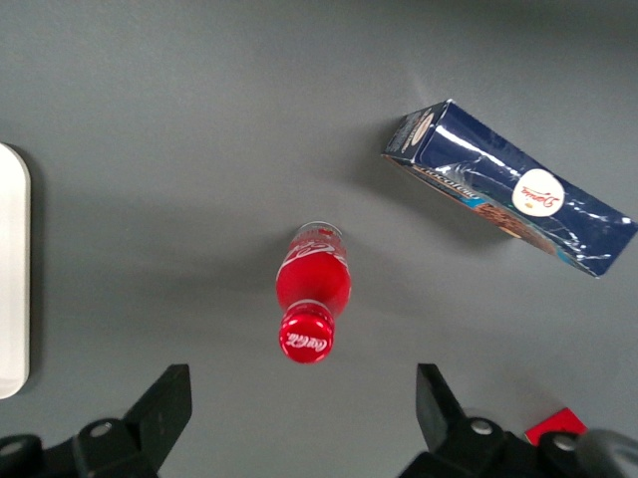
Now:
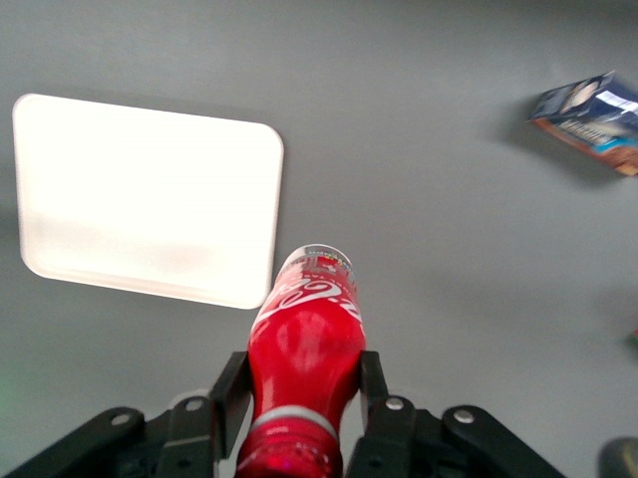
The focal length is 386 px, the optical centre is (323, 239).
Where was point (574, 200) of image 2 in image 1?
[449, 266]
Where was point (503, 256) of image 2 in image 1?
[356, 337]
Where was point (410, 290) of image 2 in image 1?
[230, 379]
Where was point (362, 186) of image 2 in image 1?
[154, 237]
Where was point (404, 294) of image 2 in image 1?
[222, 384]
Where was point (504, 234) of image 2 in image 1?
[356, 308]
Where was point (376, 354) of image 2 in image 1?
on the gripper
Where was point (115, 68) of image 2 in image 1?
out of view
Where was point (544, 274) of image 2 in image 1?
[411, 362]
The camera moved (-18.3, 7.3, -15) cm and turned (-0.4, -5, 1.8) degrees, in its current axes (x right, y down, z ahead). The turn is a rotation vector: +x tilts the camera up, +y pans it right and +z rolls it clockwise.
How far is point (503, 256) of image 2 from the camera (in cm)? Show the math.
Match in image 1: (356, 337)
Lens distortion: small
Without the rotation = (356, 337) rotated by (0.4, 5, -1.8) degrees = (393, 334)
Parallax in x = 393 - 503 = -110 px
Pixels from centre = 393 - 323 = 70 px
Depth = (focal length * move right - pixels from centre * move ahead) / parallax = (386 * (-18.3) - 70 * (-15)) / (-110) = (-7063.8 - (-1050)) / (-110) = -6013.8 / (-110) = 54.7 cm
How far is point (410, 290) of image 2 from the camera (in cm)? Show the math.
Match in image 1: (230, 379)
Lens distortion: small
Without the rotation = (230, 379) rotated by (0.4, 5, -1.8) degrees = (269, 376)
Parallax in x = 269 - 410 = -141 px
Pixels from centre = 269 - 323 = -54 px
Depth = (focal length * move right - pixels from centre * move ahead) / parallax = (386 * (-18.3) - (-54) * (-15)) / (-141) = (-7063.8 - 810) / (-141) = -7873.8 / (-141) = 55.8 cm
